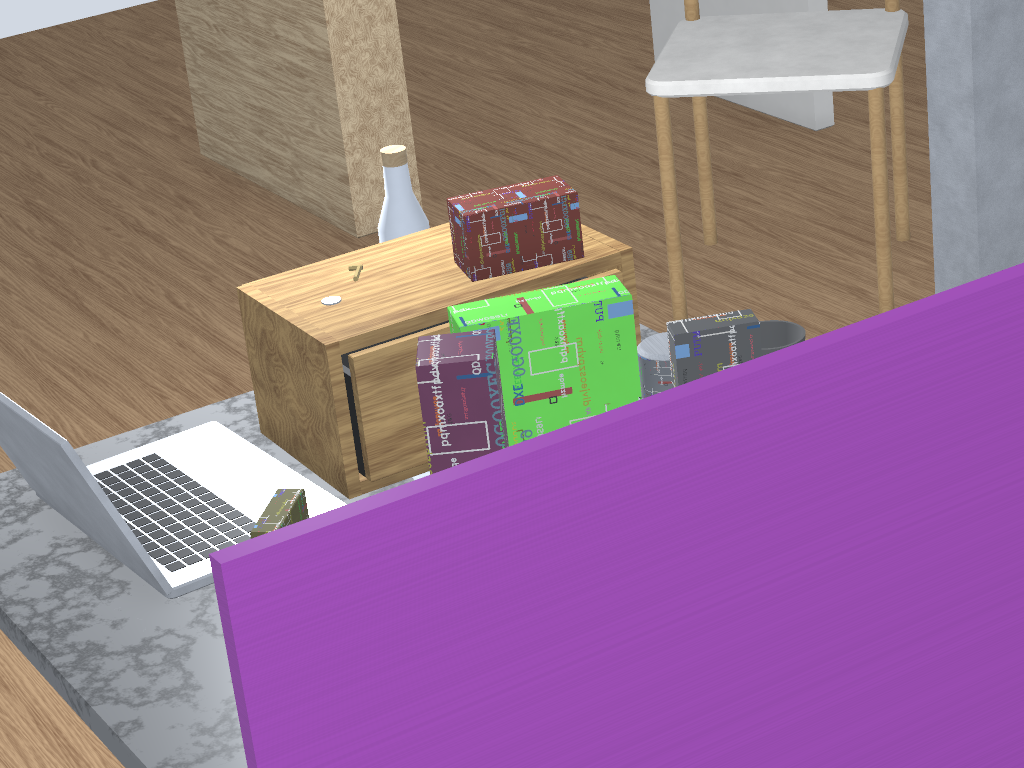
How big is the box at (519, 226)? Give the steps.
Physical size ~ 13.7 cm
Opposite edges: (452, 241), (579, 214)
Apparent size = sqrt((579 - 452)**2 + (241 - 214)**2) = 130 px
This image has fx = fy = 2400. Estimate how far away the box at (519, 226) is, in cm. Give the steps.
Distance from the camera = focal length * physical size / apparent size = 2400 * 13.7 / 130 = 252.9 cm
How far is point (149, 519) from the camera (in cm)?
244.8
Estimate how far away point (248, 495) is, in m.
2.476
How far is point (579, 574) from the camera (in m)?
1.831
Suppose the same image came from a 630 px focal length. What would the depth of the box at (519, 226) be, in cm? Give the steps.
Distance from the camera = focal length * physical size / apparent size = 630 * 13.7 / 130 = 66.4 cm
